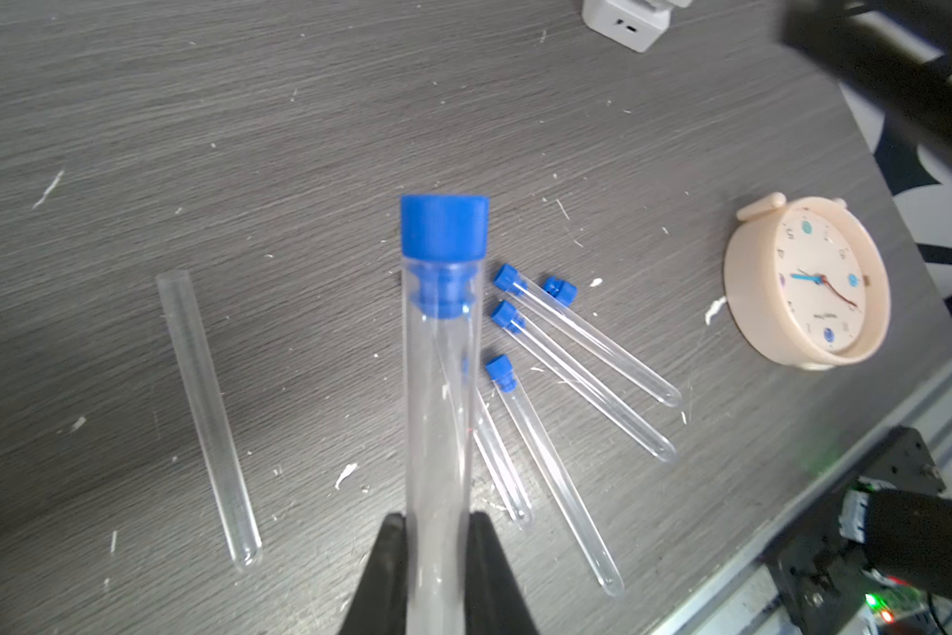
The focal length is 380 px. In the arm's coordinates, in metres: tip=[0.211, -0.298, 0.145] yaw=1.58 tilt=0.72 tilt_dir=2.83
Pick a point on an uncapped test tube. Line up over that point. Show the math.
Uncapped test tube: at (209, 420)
Going straight down, the gripper lands at: (426, 537)
Gap right in the image ≈ -0.085 m
Gap up in the image ≈ 0.025 m
Image right, in the arm's axes = (cos(yaw), sin(yaw)) = (cos(1.58), sin(1.58)) = (-0.009, 1.000)
Image up, in the arm's axes = (-sin(yaw), cos(yaw)) = (-1.000, -0.009)
Move = gap right × image right + gap up × image up = -0.085 × (-0.009, 1.000) + 0.025 × (-1.000, -0.009) = (-0.024, -0.085) m
Goal = tip + move = (0.211, -0.298) + (-0.024, -0.085) = (0.187, -0.383) m
Distance to move = √((-0.024)² + (-0.085)²) = 0.088 m
Lined up before moving (within 0.02 m)? 0.088 ≥ 0.02, so no
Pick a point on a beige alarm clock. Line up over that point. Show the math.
Beige alarm clock: at (812, 285)
Going straight down, the gripper lands at: (426, 537)
Gap right in the image ≈ 0.335 m
Gap up in the image ≈ 0.118 m
Image right, in the arm's axes = (cos(yaw), sin(yaw)) = (cos(1.58), sin(1.58)) = (-0.009, 1.000)
Image up, in the arm's axes = (-sin(yaw), cos(yaw)) = (-1.000, -0.009)
Move = gap right × image right + gap up × image up = 0.335 × (-0.009, 1.000) + 0.118 × (-1.000, -0.009) = (-0.121, 0.334) m
Goal = tip + move = (0.211, -0.298) + (-0.121, 0.334) = (0.090, 0.036) m
Distance to move = √((-0.121)² + 0.334²) = 0.355 m
Lined up before moving (within 0.02 m)? 0.355 ≥ 0.02, so no
